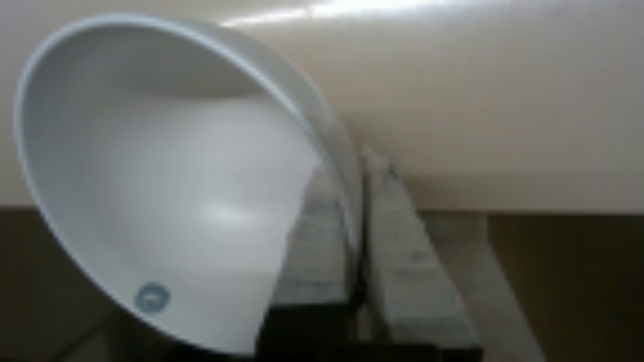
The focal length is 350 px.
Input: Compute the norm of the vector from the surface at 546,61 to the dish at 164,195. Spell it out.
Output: Twenty-one centimetres
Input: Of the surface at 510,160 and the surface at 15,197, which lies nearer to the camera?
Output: The surface at 510,160
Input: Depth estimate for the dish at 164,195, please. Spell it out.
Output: Nineteen centimetres
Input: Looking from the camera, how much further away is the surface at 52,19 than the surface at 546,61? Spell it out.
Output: Seven centimetres
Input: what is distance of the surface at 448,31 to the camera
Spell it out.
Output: Nineteen centimetres
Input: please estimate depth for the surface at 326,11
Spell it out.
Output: Twenty centimetres
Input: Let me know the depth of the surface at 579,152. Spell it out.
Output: Nineteen centimetres
